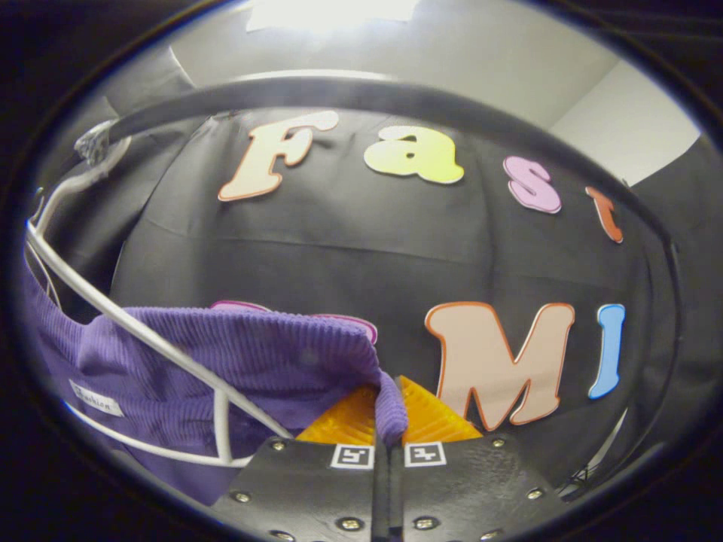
distance from pixel x=569, y=186 to the rail at x=393, y=94? In centimeters, please. Reply in plain English. Answer: Roughly 71.4 cm in a straight line.
In terms of distance from the camera, does pixel x=388, y=302 exceed the rail at x=393, y=94? Reply YES or NO. Answer: NO
what depth is pixel x=198, y=279 at
In centimeters, please. Reply in plain English. Answer: 37.8 cm, roughly.
Give me the difference in range between pixel x=221, y=165 and pixel x=294, y=298, the first being farther. In centimeters, please. Reply in plain English. Answer: That's about 11.9 cm.
